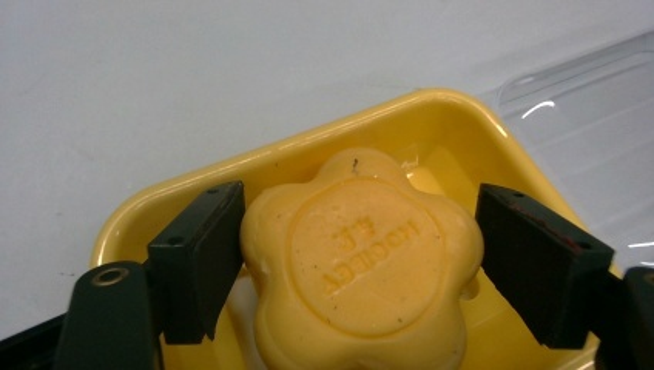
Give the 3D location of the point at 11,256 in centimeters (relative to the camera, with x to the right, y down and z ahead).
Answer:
(-11.5, 2.6, 12.1)

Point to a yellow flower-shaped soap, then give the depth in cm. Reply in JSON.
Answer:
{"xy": [363, 261], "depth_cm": 7.8}

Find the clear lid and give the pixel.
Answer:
[586,116]

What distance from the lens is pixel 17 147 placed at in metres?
0.14

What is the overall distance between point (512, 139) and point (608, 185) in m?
0.07

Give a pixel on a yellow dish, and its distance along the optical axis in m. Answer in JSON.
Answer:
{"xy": [309, 145], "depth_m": 0.104}

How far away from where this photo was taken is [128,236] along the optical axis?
0.09 metres

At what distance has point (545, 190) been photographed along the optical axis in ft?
0.32

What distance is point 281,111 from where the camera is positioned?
15.3cm

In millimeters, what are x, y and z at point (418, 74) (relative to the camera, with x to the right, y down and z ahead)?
(45, -55, 166)

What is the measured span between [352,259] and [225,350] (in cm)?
5.8

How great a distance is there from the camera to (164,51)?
167 millimetres

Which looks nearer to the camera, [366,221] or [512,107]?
[366,221]

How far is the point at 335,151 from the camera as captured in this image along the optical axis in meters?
0.11

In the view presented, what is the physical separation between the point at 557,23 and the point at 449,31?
64 millimetres

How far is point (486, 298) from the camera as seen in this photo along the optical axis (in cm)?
11.4

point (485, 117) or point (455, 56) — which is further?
point (455, 56)

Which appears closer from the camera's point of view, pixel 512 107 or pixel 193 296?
pixel 193 296

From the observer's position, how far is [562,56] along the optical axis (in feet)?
0.57

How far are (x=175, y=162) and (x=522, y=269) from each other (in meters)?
0.13
